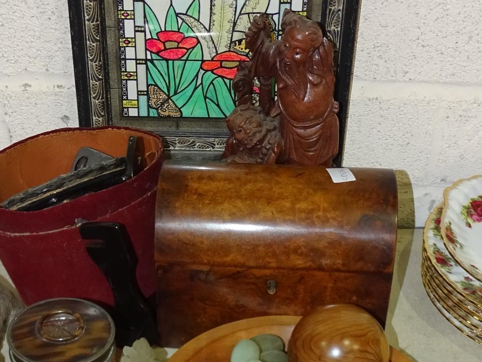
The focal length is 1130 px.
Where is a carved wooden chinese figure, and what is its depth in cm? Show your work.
Position in the image: (305, 92)
Opposite edges: (298, 15), (311, 164)
Size in pixels = √((311 - 298)² + (164 - 15)²) = 150 px
Actual size ≈ 13.2 cm
Depth = focal length · actual size / size in pixels = 1130 · 13.2 / 150 = 99.4 cm
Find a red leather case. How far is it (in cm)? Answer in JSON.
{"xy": [56, 228], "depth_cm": 95.4}
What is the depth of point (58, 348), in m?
0.88
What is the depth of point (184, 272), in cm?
98.1
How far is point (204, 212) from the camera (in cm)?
96.4
